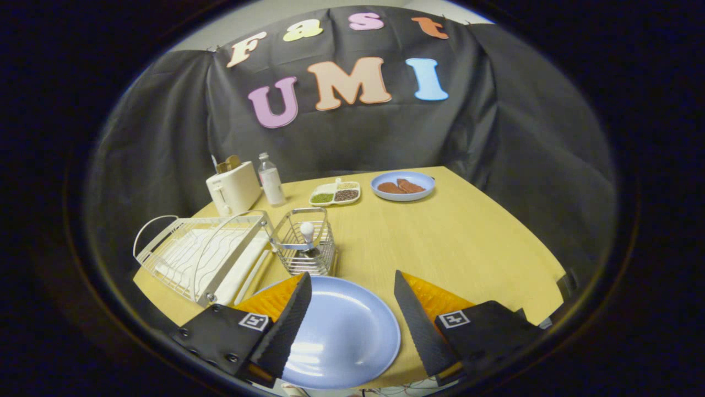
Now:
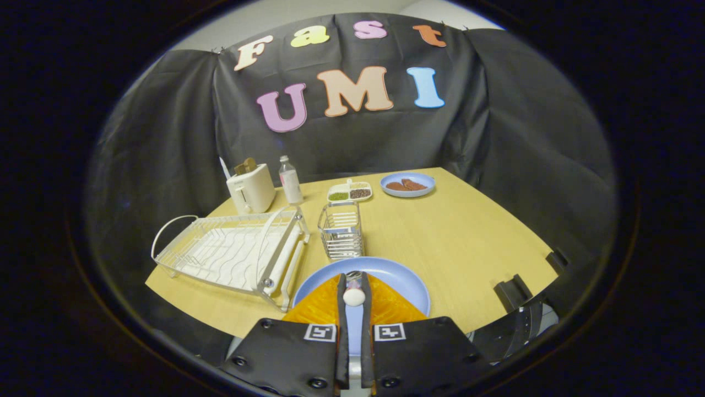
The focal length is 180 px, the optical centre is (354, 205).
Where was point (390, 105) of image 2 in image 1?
[387, 97]
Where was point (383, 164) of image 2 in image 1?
[381, 161]
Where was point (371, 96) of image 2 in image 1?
[366, 88]
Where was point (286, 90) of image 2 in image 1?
[277, 84]
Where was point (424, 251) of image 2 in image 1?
[409, 272]
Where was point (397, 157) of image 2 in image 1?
[396, 154]
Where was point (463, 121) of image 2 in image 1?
[469, 116]
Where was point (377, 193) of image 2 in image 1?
[365, 195]
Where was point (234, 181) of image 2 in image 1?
[213, 180]
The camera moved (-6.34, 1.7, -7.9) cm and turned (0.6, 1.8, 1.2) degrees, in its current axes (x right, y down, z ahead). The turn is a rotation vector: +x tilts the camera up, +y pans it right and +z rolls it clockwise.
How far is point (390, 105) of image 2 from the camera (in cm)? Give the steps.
In image 1: (387, 97)
Lens distortion: too large to triangulate
Depth ≈ 78.3 cm
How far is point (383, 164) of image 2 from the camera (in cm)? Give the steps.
In image 1: (381, 161)
Lens distortion: too large to triangulate
Depth ≈ 93.3 cm
